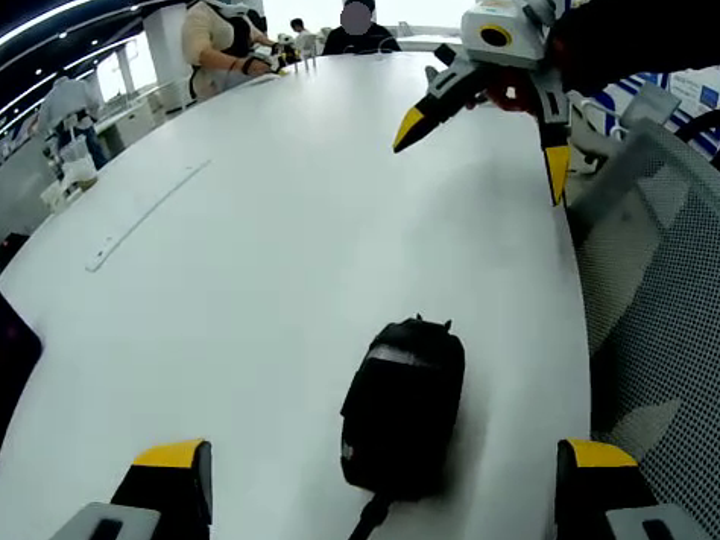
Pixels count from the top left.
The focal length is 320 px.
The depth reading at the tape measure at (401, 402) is 0.112 m.
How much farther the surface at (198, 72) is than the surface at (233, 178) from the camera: 0.708 m.
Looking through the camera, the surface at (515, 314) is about 0.232 m away.
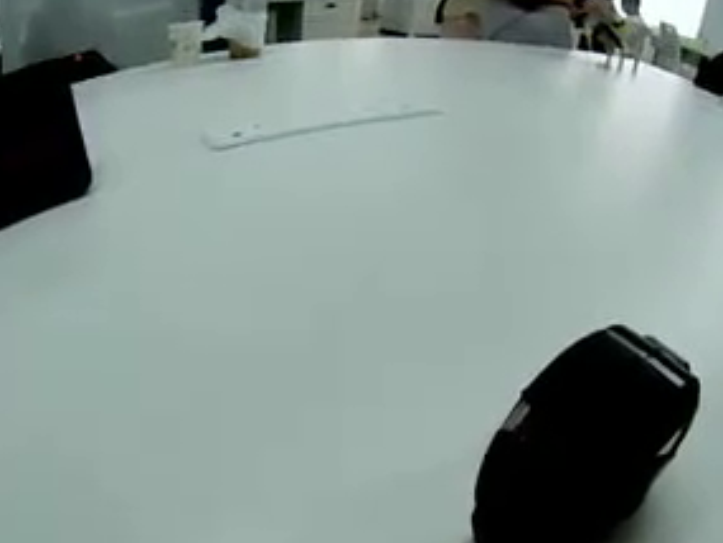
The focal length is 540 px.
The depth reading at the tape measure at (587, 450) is 0.135 m.
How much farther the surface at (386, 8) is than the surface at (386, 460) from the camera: 5.369 m.
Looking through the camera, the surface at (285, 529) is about 0.186 m away.
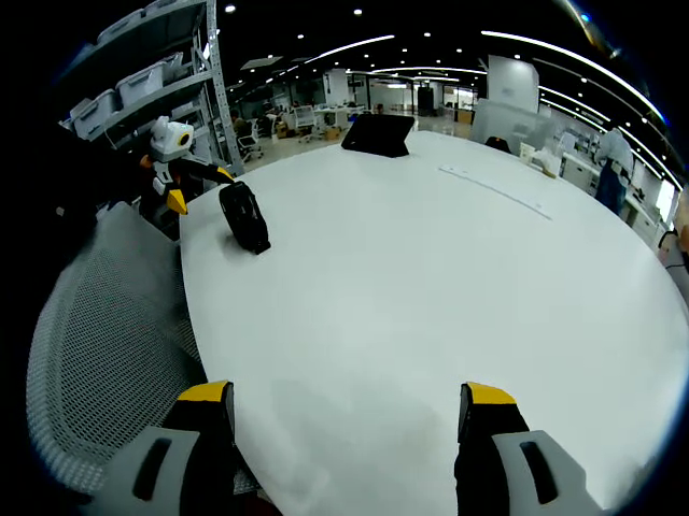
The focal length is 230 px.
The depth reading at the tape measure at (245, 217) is 0.285 m.
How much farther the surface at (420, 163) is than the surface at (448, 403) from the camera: 0.332 m.
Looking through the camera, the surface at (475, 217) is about 0.298 m away.
